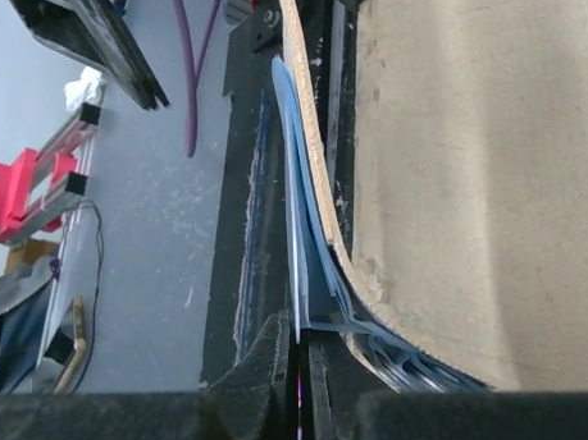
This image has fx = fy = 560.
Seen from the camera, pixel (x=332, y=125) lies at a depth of 353 mm.
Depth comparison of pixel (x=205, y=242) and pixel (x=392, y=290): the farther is pixel (x=205, y=242).
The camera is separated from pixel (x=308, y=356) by 105 mm.
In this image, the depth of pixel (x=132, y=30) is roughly 771 mm.
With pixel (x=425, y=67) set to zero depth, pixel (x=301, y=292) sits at -180 mm.
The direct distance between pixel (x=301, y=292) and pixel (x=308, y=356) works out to 14 mm.
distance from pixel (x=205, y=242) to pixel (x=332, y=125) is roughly 148 mm
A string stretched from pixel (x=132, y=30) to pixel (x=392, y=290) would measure 639 mm.
